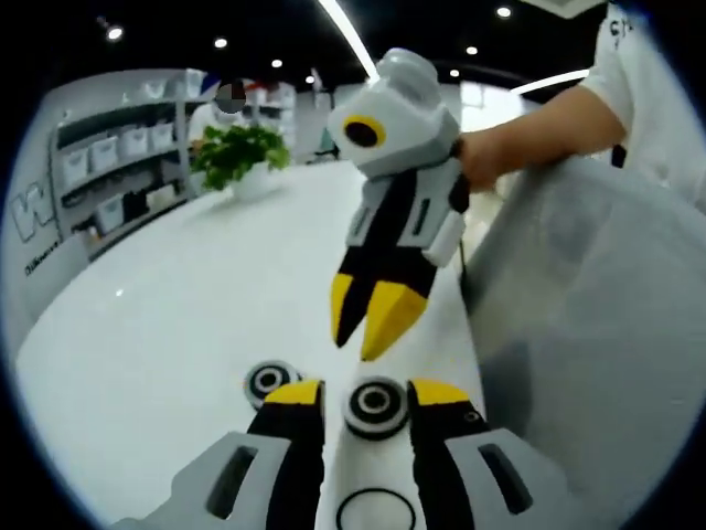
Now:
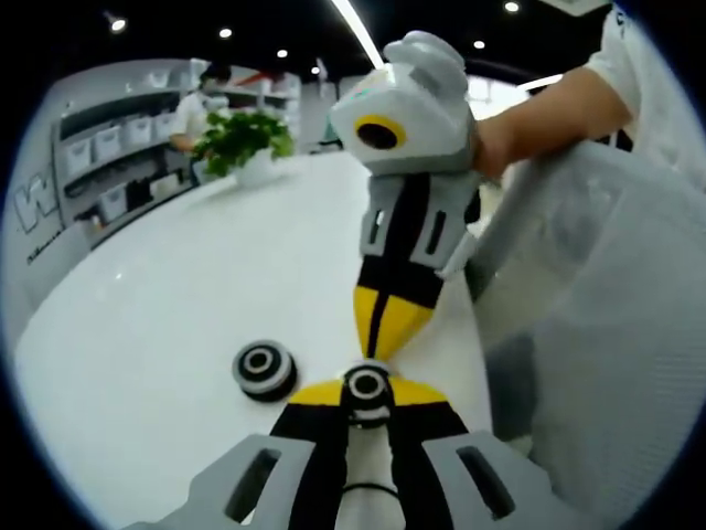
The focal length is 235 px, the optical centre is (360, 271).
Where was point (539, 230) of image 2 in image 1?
[533, 242]
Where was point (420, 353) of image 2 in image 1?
[420, 366]
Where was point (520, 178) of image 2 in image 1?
[515, 190]
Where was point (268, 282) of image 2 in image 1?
[271, 299]
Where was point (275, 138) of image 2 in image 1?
[271, 151]
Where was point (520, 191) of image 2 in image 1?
[515, 203]
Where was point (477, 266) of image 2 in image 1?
[472, 280]
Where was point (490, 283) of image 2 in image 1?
[486, 294]
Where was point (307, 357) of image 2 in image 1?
[313, 372]
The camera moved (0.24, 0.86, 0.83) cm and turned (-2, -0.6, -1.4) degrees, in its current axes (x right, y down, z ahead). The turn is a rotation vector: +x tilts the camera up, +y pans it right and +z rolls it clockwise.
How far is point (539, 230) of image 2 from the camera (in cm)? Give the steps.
Same point in image 1: (533, 242)
Lens distortion: too large to triangulate
Depth by eye: about 17.3 cm
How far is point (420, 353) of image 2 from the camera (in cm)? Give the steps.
Same point in image 1: (420, 366)
Lens distortion: too large to triangulate
Depth by eye: about 16.1 cm
